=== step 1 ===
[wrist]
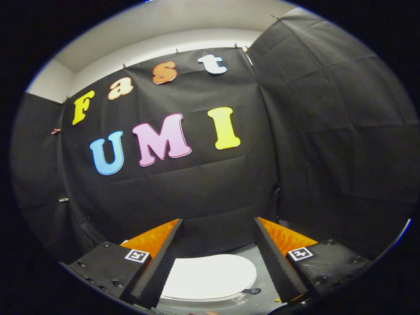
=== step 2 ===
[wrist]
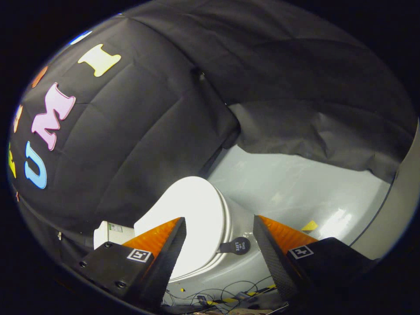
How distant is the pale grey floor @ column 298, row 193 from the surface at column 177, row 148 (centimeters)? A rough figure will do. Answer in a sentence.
The straight-line distance between the surface at column 177, row 148 and the pale grey floor @ column 298, row 193 is 78 cm.
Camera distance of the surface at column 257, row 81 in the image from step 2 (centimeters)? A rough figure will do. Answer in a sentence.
Measured from the camera, the surface at column 257, row 81 in the image from step 2 is 52 cm away.
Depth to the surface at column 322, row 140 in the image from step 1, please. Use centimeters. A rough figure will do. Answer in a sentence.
The z-distance from the camera to the surface at column 322, row 140 in the image from step 1 is 54 cm.
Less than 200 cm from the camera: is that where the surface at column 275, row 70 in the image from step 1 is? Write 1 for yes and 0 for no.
1
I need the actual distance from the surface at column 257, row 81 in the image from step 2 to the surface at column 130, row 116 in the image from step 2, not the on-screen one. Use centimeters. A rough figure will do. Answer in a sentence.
Measured point to point, the surface at column 257, row 81 in the image from step 2 and the surface at column 130, row 116 in the image from step 2 are 68 cm apart.
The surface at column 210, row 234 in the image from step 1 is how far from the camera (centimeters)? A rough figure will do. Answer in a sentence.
The scene depth at the surface at column 210, row 234 in the image from step 1 is 96 cm.
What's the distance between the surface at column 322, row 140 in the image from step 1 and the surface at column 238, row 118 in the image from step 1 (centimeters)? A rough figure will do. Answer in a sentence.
In the real scene, the surface at column 322, row 140 in the image from step 1 and the surface at column 238, row 118 in the image from step 1 are separated by 59 cm, point to point.
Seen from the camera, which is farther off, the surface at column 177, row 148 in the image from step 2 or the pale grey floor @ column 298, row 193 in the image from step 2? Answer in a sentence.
When the surface at column 177, row 148 in the image from step 2 and the pale grey floor @ column 298, row 193 in the image from step 2 are compared by camera distance, the farther is the surface at column 177, row 148 in the image from step 2.
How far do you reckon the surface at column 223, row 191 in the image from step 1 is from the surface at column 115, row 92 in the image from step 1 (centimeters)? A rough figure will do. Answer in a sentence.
The estimated distance from the surface at column 115, row 92 in the image from step 1 to the surface at column 223, row 191 in the image from step 1 is 129 cm.
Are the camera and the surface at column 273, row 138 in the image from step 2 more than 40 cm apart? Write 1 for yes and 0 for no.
1
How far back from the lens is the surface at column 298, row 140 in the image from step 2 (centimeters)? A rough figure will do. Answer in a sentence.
The surface at column 298, row 140 in the image from step 2 appears at a camera distance of 67 cm.
